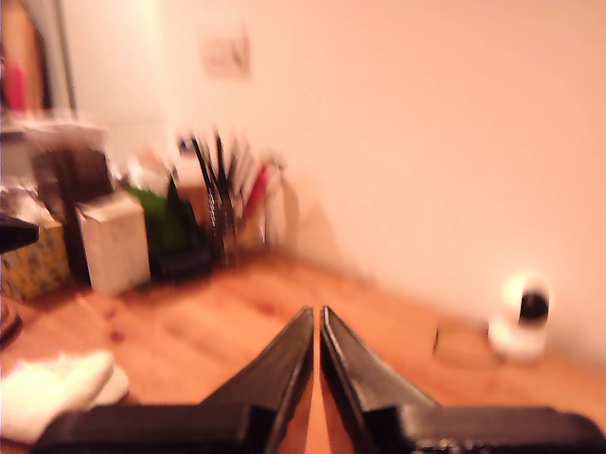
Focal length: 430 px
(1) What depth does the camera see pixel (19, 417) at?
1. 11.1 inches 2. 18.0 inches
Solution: 2
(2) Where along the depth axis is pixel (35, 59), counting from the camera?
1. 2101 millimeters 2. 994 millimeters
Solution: 1
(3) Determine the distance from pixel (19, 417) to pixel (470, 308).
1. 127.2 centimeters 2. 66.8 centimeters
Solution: 2
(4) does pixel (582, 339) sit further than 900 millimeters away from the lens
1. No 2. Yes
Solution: 1
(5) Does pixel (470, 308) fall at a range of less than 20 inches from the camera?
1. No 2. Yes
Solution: 1
